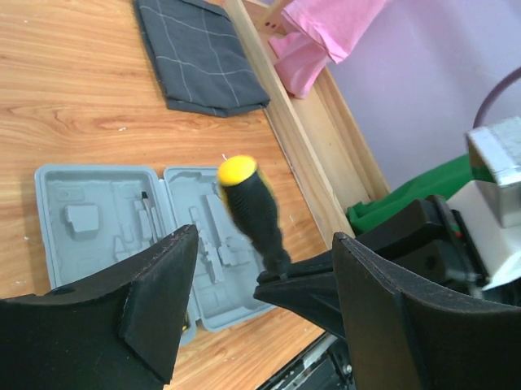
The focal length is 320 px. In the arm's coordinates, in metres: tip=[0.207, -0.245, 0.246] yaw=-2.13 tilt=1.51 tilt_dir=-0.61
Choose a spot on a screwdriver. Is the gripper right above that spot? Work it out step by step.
Screwdriver: at (247, 194)
Where the gripper would land: (258, 240)
Gap right in the picture ≈ -0.019 m
Gap up in the picture ≈ 0.009 m
Picture right, in the arm's axes = (cos(yaw), sin(yaw)) = (cos(-2.13), sin(-2.13)) = (-0.531, -0.848)
Picture up, in the arm's axes = (-sin(yaw), cos(yaw)) = (0.848, -0.531)
Move = gap right × picture right + gap up × picture up = -0.019 × (-0.531, -0.848) + 0.009 × (0.848, -0.531) = (0.018, 0.011) m
Target = tip + move = (0.207, -0.245) + (0.018, 0.011) = (0.225, -0.234) m
Length of the move = √(0.018² + 0.011²) = 0.021 m
Lined up (within 0.02 m)? 0.021 ≥ 0.02, so no
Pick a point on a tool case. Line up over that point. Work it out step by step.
Tool case: at (102, 213)
Where the gripper would land: (258, 240)
Gap right in the picture ≈ -0.043 m
Gap up in the picture ≈ 0.103 m
Picture right, in the arm's axes = (cos(yaw), sin(yaw)) = (cos(-2.13), sin(-2.13)) = (-0.531, -0.848)
Picture up, in the arm's axes = (-sin(yaw), cos(yaw)) = (0.848, -0.531)
Move = gap right × picture right + gap up × picture up = -0.043 × (-0.531, -0.848) + 0.103 × (0.848, -0.531) = (0.110, -0.018) m
Target = tip + move = (0.207, -0.245) + (0.110, -0.018) = (0.317, -0.263) m
Length of the move = √(0.110² + (-0.018)²) = 0.111 m
Already lined up (within 0.02 m)? 0.111 ≥ 0.02, so no
